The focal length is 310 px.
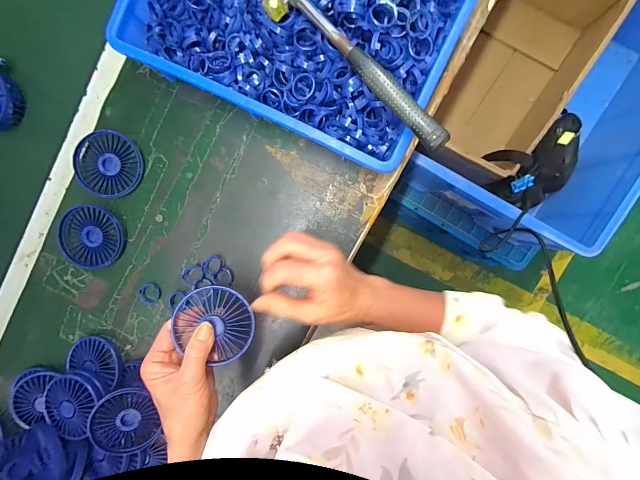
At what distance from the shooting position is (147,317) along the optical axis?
17.45 inches

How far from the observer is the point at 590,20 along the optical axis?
0.63 m

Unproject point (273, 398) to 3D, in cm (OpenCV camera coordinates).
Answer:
(-4.6, 15.5, 30.3)

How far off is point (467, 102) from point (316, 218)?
0.56m

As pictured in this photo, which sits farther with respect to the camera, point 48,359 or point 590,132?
point 590,132

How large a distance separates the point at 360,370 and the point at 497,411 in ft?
0.36

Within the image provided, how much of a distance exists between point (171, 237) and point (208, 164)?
0.12m

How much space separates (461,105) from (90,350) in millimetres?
873

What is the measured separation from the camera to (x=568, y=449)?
0.17 m

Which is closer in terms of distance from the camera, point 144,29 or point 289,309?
point 289,309

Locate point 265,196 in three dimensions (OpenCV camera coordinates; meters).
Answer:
(-0.075, -0.059, 0.420)

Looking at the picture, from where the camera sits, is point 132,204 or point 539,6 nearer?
point 132,204

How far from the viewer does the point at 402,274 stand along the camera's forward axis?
1.07m

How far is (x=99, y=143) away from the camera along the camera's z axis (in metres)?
0.42

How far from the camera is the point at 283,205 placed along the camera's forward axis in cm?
42.0

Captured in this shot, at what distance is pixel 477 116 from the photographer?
2.418 feet

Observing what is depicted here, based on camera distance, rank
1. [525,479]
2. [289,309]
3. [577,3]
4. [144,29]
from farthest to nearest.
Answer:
[577,3]
[144,29]
[289,309]
[525,479]

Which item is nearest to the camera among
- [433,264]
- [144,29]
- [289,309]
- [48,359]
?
[289,309]

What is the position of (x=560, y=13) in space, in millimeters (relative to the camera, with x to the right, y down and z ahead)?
(500, -469, 641)

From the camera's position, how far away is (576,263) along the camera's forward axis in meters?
1.01

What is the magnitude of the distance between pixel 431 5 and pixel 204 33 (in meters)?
0.27

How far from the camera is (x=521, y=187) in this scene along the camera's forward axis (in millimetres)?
647

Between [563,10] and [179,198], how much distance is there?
2.735 feet
